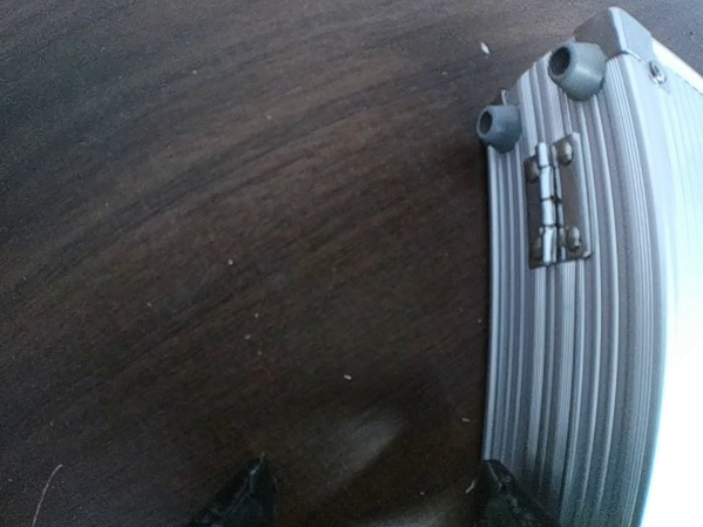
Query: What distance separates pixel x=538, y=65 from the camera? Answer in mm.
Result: 91 mm
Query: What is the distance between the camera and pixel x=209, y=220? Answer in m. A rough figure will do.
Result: 0.10 m
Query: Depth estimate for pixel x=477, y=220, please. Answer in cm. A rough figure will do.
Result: 12 cm
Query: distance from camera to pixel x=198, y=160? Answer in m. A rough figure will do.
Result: 0.10 m
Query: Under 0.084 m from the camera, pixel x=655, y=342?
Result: Yes
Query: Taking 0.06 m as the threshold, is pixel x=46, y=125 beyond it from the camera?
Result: Yes
